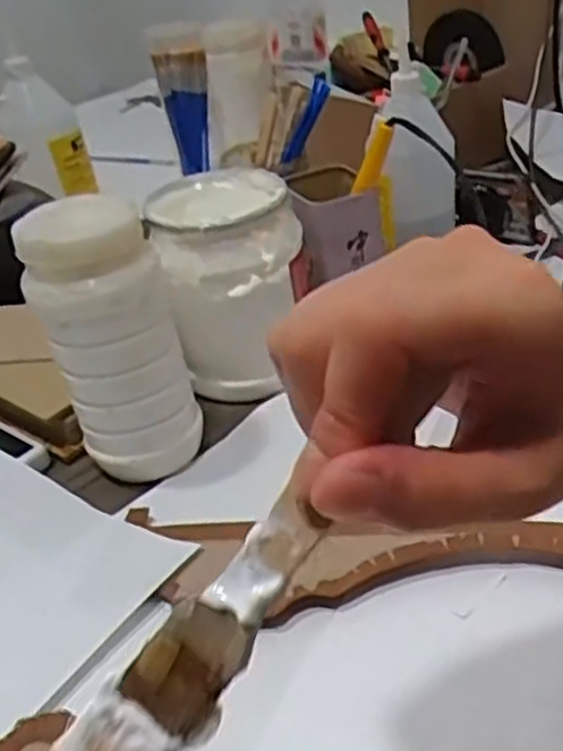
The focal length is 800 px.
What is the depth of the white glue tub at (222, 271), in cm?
62.5
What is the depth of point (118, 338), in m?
0.49
